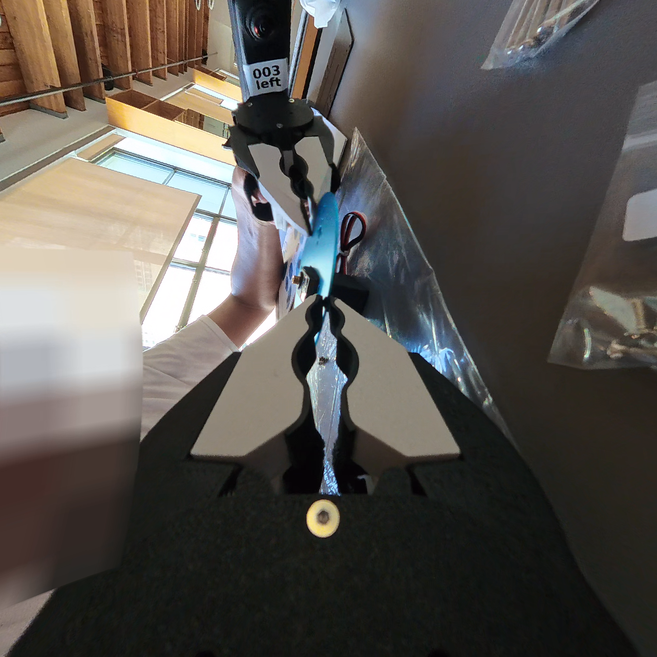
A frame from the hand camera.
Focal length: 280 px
Is pixel (x=330, y=247) or pixel (x=80, y=62) the nearer one?
1) pixel (x=330, y=247) 2) pixel (x=80, y=62)
Answer: 1) pixel (x=330, y=247)
Give the range difference of pixel (x=180, y=261) relative to pixel (x=542, y=215).
1) 1707 millimetres 2) 2781 millimetres
Answer: 2) 2781 millimetres
how far is it pixel (x=180, y=261) to pixel (x=555, y=4)
1) 1580 millimetres 2) 1100 millimetres 3) 2270 millimetres 4) 3262 millimetres
Answer: 4) 3262 millimetres
